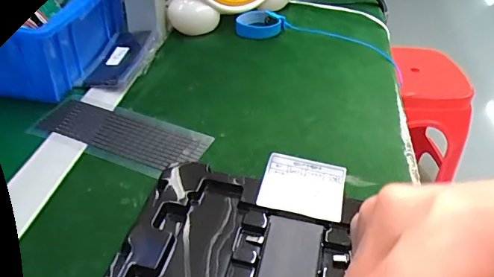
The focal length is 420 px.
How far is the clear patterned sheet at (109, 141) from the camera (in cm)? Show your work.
Opposite edges: (46, 113), (194, 160)
Real span ~ 14.6 cm
Span in pixels = sqrt((194 - 46)**2 + (160 - 113)**2) = 155 px
Distance = focal length * real span / span in pixels = 420 * 14.6 / 155 = 39.6 cm
